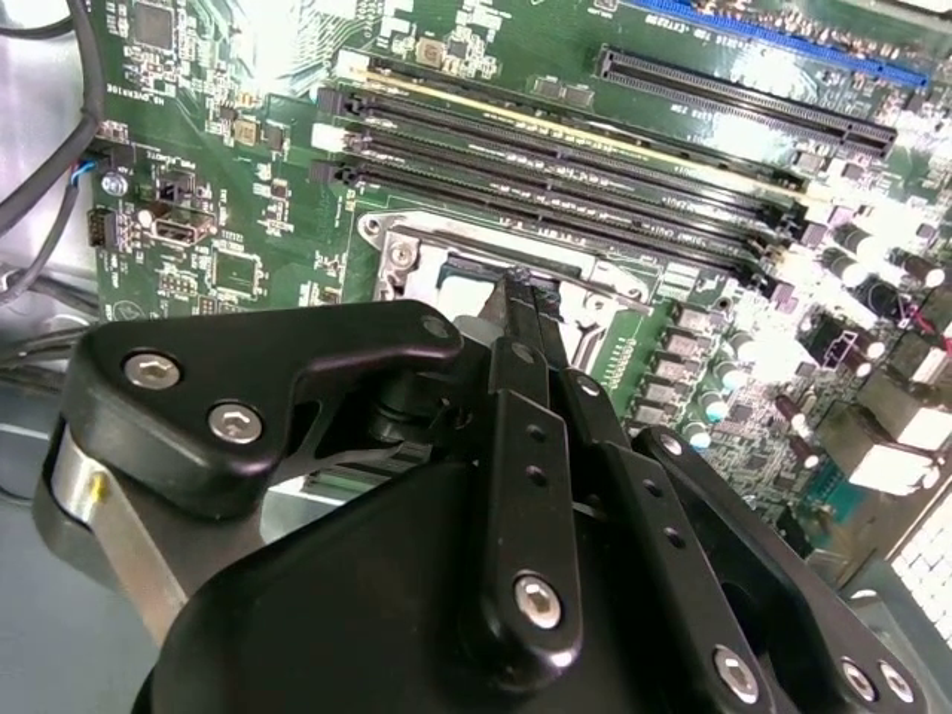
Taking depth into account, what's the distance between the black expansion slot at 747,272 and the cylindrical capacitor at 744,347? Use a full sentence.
From the black expansion slot at 747,272 to the cylindrical capacitor at 744,347 it is 29 mm.
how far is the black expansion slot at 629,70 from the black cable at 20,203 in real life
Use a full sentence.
Between the black cable at 20,203 and the black expansion slot at 629,70, the distance is 173 mm.
